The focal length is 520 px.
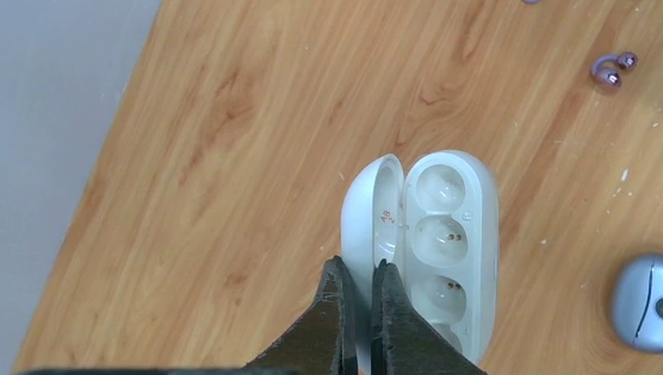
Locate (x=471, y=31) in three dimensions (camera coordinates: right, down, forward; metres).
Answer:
(0.111, -0.122, 0.403)

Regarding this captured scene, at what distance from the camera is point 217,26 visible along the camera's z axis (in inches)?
21.10

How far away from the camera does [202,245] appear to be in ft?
1.691

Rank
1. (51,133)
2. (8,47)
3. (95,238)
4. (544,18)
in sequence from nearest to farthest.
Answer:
(544,18) → (8,47) → (51,133) → (95,238)

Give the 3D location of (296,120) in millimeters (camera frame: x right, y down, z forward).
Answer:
(-31, -60, 476)

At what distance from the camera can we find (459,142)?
0.398 m

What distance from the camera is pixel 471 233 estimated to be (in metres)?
0.140

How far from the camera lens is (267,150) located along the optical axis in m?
0.489

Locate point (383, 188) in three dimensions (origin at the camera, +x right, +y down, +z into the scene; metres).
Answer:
(0.014, 0.000, 0.140)

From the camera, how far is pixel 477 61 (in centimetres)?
39.8

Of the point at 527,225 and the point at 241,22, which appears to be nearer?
the point at 527,225

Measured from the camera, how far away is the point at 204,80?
21.14 inches

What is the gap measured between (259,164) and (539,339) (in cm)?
28.7

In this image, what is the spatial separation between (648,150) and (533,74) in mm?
97

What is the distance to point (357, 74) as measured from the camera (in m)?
0.450

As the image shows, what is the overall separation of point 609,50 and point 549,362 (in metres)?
0.224

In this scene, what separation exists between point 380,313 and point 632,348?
0.924 feet

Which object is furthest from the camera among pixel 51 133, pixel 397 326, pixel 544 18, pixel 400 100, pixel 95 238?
pixel 95 238

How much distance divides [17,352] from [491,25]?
25.52 inches

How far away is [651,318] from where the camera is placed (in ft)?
0.971

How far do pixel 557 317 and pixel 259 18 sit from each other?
37.8 centimetres

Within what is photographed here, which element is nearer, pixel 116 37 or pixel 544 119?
pixel 544 119

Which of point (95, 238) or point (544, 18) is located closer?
point (544, 18)
